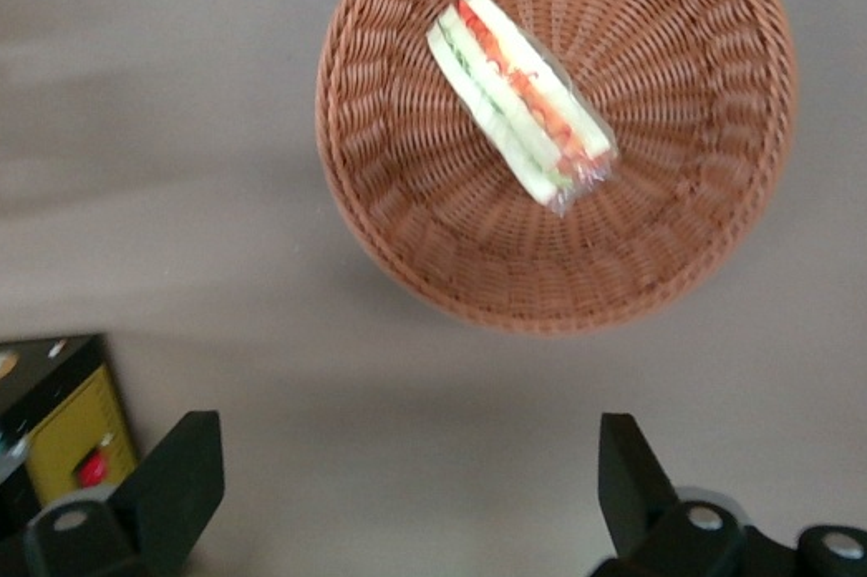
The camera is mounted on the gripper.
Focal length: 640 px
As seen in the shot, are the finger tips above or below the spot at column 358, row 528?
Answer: The finger tips appear above the spot at column 358, row 528 in the shot.
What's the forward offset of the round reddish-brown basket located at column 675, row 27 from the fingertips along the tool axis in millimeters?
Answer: Roughly 274 millimetres ahead of the tips.
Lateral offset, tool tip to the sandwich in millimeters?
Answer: Probably 43 millimetres right.
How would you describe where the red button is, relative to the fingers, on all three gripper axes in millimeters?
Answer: Travel 265 millimetres left, 192 millimetres down and 289 millimetres forward.
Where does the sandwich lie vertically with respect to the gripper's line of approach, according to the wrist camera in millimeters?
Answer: About 85 millimetres up.
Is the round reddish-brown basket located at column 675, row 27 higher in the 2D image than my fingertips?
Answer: Yes.
